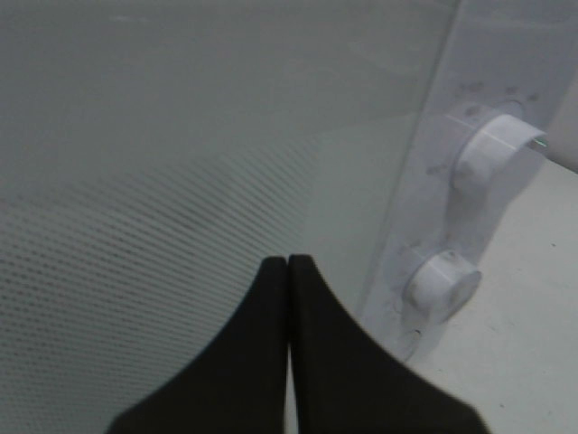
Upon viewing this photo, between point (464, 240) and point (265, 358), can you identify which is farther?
point (464, 240)

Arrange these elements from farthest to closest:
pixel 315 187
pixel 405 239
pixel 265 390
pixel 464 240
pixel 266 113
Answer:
pixel 464 240, pixel 405 239, pixel 315 187, pixel 266 113, pixel 265 390

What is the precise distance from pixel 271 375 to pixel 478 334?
328mm

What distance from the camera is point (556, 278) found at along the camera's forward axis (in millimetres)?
413

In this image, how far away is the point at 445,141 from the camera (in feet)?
0.552

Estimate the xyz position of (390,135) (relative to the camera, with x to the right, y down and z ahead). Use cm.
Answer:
(3.6, -2.2, 15.6)

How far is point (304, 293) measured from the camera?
3.79 inches

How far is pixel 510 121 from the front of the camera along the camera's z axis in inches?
6.83

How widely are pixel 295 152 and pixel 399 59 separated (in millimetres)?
44

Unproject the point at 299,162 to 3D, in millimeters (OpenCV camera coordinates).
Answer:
(4, -11, 141)

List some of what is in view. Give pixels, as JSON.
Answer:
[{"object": "door", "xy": [180, 164]}]

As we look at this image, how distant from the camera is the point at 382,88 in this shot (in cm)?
14.4

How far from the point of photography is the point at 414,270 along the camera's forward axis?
217 mm

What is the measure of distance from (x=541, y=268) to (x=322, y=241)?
0.342 m

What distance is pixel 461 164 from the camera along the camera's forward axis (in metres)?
0.175

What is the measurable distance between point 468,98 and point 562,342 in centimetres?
28.3

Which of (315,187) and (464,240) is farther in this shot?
(464,240)

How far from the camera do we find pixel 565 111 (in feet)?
1.917
